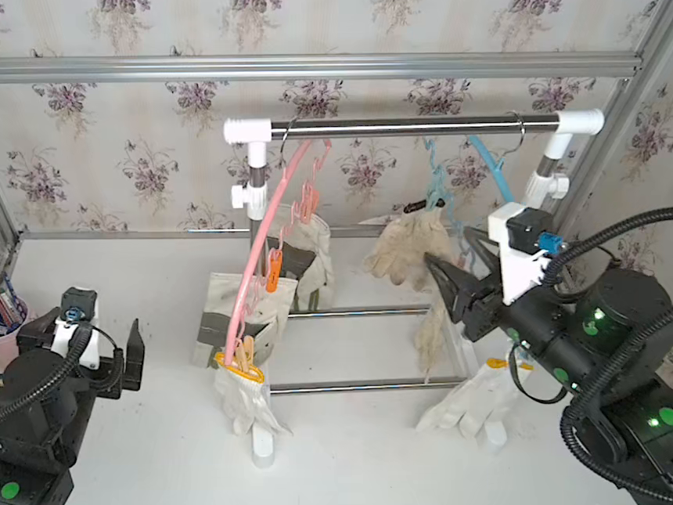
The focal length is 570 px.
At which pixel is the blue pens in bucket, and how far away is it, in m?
(2, 312), 0.983 m
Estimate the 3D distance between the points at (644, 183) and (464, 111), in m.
0.335
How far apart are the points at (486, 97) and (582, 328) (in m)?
0.705
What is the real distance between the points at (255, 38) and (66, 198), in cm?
51.9
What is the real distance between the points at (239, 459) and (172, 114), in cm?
63.3
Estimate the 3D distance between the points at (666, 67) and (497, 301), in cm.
71.3
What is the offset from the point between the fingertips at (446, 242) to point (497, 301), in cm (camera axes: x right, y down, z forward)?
2.2, 6.3, -8.5
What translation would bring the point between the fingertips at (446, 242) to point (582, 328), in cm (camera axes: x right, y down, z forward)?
6.8, 8.4, -14.9
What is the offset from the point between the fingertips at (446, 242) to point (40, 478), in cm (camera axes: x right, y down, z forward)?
-40.7, 22.6, -10.4
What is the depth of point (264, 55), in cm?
98.3
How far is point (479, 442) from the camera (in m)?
0.924
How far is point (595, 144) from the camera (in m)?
1.087
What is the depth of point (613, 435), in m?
0.470
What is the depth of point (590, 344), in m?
0.482
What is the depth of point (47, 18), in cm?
92.8
